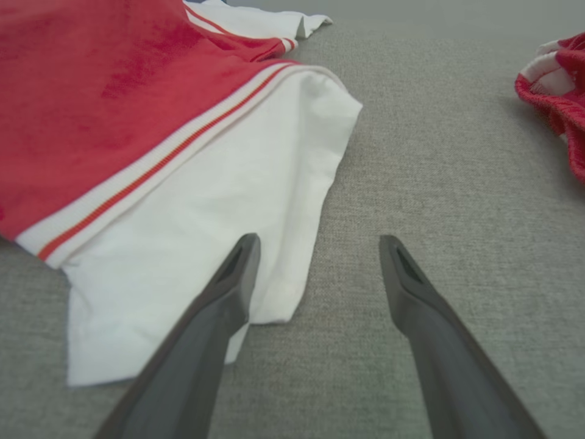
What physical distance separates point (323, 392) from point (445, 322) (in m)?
0.046

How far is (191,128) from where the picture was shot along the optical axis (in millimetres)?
126

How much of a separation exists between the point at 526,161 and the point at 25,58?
24.4 centimetres

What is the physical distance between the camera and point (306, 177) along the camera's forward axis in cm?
12.7

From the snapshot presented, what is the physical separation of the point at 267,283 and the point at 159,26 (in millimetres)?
143

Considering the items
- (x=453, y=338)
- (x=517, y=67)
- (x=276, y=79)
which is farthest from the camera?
(x=517, y=67)

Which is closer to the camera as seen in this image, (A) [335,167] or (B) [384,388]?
(B) [384,388]

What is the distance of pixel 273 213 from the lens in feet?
0.363

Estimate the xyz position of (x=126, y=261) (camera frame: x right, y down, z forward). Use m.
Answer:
(-0.056, 0.014, 0.103)

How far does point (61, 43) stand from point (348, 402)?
0.179 m

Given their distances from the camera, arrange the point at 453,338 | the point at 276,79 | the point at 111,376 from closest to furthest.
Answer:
1. the point at 453,338
2. the point at 111,376
3. the point at 276,79

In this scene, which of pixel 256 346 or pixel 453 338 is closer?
pixel 453 338

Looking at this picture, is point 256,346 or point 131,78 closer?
point 256,346

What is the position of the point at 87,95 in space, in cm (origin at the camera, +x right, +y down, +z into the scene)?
(-8.6, -5.2, 12.7)

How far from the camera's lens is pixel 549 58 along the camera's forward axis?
0.162 meters

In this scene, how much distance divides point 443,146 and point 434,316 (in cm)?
11.8

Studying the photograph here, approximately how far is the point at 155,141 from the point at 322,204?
0.073 meters

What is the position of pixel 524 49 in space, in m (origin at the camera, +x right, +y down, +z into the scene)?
(0.207, -0.152, 0.251)

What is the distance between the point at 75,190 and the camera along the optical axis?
0.114 m

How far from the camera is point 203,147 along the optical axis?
12.3cm

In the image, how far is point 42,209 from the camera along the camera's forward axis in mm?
109

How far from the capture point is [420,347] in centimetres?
7.3

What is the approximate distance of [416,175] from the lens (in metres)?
0.146
